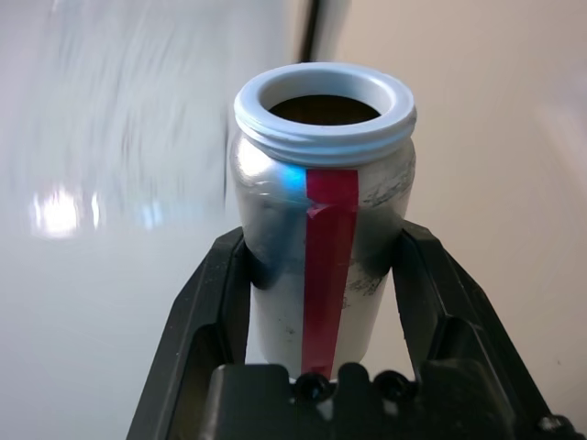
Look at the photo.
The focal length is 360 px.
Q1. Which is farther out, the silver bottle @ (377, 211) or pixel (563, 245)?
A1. Pixel (563, 245).

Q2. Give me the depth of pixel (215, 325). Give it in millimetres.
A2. 79 millimetres.

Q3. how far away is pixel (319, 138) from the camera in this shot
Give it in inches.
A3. 3.0 inches.

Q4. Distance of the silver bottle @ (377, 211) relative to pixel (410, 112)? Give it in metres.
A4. 0.024 metres.

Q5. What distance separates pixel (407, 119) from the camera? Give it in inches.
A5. 3.2 inches.

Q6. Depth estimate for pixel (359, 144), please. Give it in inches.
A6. 3.0 inches.

